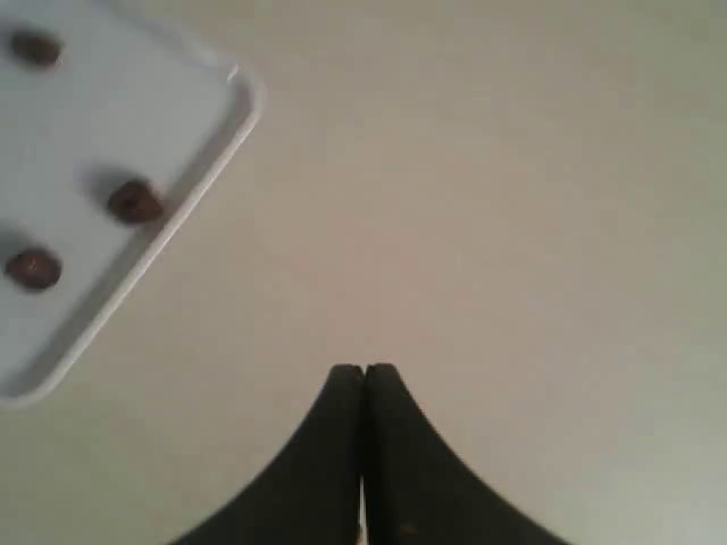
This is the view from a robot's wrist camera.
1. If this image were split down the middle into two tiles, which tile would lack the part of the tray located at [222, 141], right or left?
Right.
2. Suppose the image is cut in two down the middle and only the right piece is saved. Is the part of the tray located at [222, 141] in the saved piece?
No.
